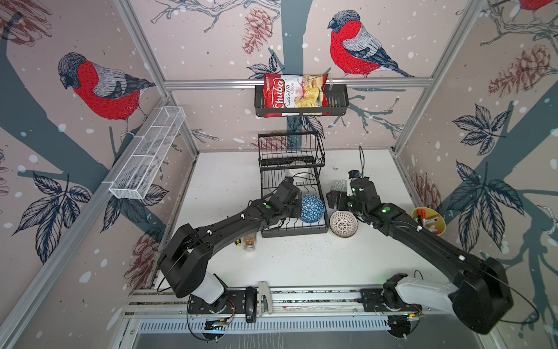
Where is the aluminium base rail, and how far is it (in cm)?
(259, 311), 70.7 cm
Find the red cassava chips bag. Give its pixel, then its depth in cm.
(280, 91), 88.8 cm
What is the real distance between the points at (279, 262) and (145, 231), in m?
0.553
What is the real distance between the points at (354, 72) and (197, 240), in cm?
90.6
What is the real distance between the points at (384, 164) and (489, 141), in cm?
50.8
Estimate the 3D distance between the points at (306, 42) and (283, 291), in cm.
97.1
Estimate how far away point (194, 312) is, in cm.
72.6
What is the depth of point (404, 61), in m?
0.902
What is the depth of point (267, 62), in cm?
90.4
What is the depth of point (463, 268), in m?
0.426
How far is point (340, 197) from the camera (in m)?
0.734
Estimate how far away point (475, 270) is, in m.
0.422
